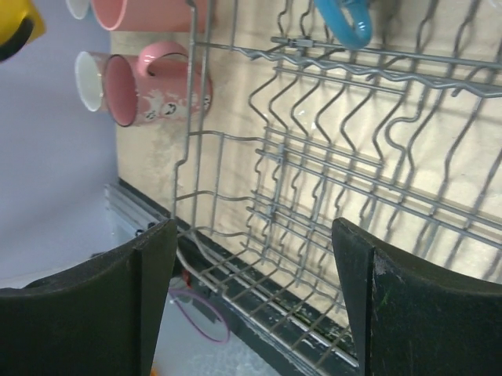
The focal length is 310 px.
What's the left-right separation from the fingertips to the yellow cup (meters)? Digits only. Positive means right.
-0.242
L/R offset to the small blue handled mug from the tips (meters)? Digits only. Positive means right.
0.079
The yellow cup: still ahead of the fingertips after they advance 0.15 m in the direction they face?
Yep.
